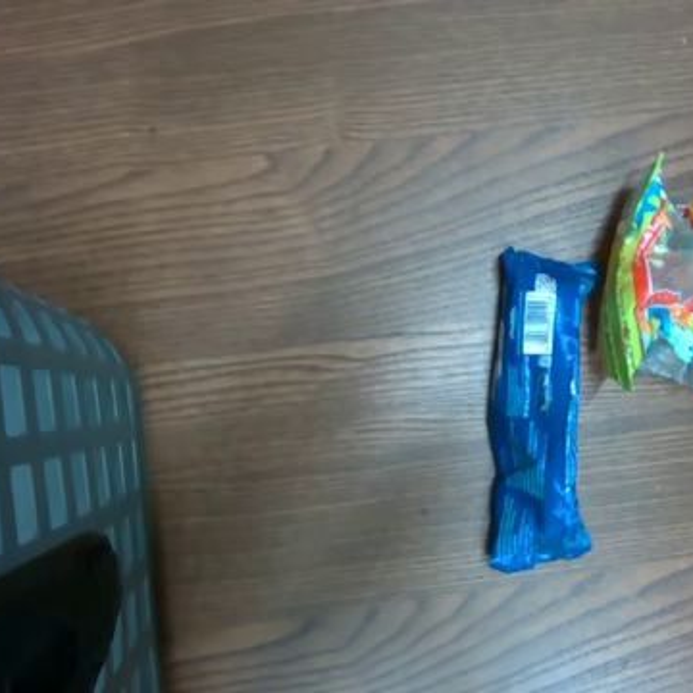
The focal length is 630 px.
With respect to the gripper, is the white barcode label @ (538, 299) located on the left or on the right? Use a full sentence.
To grasp the white barcode label @ (538, 299), the jaws have to slide right.
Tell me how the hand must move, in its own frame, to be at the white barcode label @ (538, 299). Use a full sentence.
Go 57 millimeters to the right, 62 millimeters down and 268 millimeters forward.
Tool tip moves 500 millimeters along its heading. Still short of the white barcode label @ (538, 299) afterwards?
no
